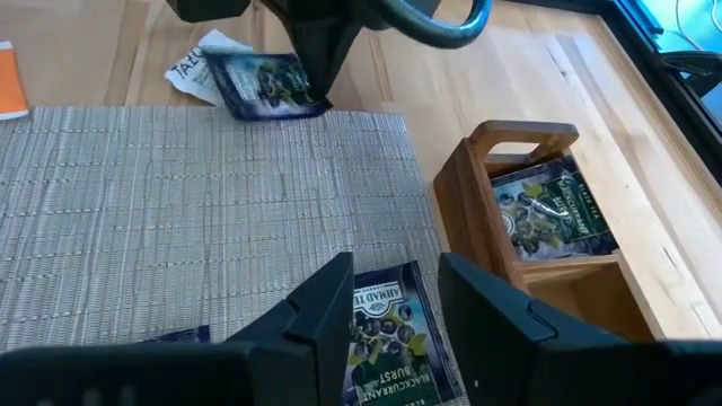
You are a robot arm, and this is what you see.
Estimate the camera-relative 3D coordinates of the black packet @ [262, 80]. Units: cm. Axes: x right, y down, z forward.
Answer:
(-7.8, -9.0, 26.7)
